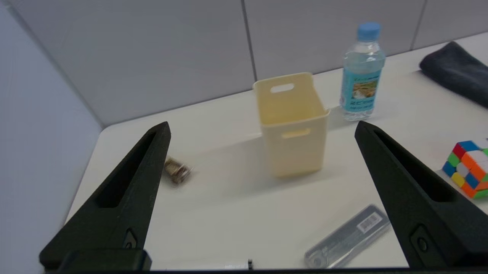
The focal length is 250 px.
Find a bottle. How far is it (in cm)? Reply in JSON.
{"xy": [365, 57], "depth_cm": 39.3}
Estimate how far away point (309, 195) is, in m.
0.39
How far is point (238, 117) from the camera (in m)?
0.56
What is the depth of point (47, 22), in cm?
44.6
